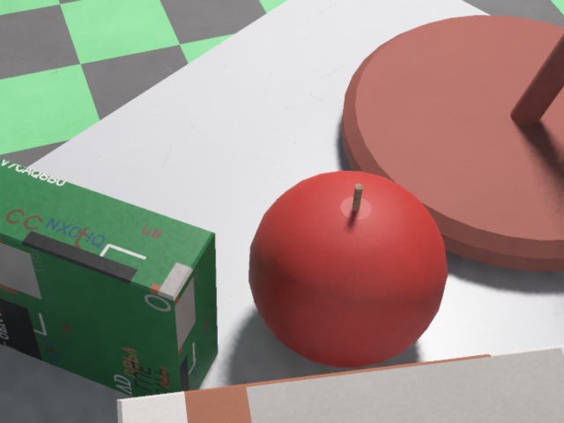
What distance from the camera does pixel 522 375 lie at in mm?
160

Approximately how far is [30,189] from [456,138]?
0.182 meters

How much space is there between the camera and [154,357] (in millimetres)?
302

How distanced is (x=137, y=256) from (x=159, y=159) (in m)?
0.129

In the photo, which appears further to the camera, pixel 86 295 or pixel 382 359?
pixel 382 359

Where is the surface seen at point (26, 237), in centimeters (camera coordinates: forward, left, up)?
(28.5, 7.7, -0.8)

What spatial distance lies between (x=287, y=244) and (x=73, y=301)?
0.230ft

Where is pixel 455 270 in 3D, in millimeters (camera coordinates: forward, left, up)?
(371, -68, -23)

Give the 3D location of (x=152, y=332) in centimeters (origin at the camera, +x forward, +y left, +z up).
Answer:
(29.1, 4.0, -3.7)

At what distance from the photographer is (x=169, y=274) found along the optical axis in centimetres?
27.8

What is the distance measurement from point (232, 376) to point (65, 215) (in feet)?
0.287

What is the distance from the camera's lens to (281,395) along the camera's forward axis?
0.156 metres

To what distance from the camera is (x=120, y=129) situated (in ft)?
1.366

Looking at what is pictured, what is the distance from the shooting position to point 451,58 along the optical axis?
16.90 inches

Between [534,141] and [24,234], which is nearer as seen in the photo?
[24,234]

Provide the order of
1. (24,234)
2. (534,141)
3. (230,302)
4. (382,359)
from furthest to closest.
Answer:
(534,141) → (230,302) → (382,359) → (24,234)

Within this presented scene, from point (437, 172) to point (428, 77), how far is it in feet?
0.192

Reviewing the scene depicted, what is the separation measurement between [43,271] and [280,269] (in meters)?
0.074

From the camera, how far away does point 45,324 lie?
31.6 cm

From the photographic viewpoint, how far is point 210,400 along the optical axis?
0.154m

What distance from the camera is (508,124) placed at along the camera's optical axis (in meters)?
0.402

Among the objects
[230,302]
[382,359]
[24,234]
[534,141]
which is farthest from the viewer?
[534,141]

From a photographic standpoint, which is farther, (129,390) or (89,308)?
(129,390)
